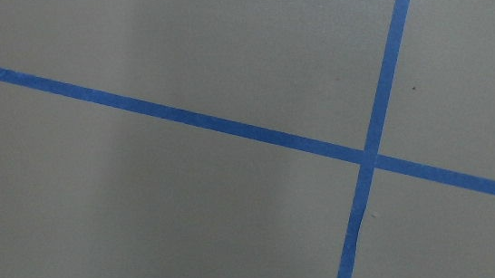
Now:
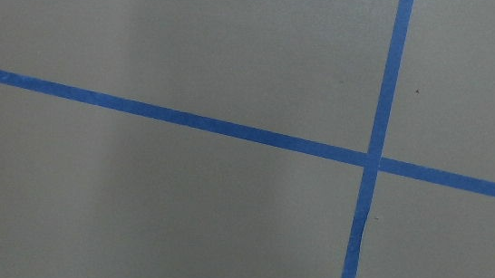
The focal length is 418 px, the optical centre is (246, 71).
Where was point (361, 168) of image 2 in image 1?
[357, 166]
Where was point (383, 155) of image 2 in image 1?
[379, 152]
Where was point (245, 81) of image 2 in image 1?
[241, 78]
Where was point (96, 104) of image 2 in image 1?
[92, 101]
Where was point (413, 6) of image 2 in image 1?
[410, 3]
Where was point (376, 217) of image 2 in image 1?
[373, 215]
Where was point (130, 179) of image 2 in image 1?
[126, 177]
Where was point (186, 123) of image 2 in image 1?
[182, 120]
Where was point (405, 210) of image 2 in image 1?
[402, 207]
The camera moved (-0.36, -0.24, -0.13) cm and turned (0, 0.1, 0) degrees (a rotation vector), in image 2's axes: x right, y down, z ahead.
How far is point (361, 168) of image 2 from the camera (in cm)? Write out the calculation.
In image 1: (357, 166)
Lens distortion: small
With the camera's turn undone = (357, 166) rotated by (0, -0.1, 0) degrees = (356, 166)
Shift in x = 356 - 361 = -5 px, too small to triangulate
Depth: about 30.6 cm
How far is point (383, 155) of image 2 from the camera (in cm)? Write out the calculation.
In image 1: (379, 152)
Lens distortion: small
With the camera's turn undone = (379, 152) rotated by (0, -0.1, 0) degrees = (378, 152)
Shift in x = 378 - 383 = -5 px, too small to triangulate
Depth: about 30.6 cm
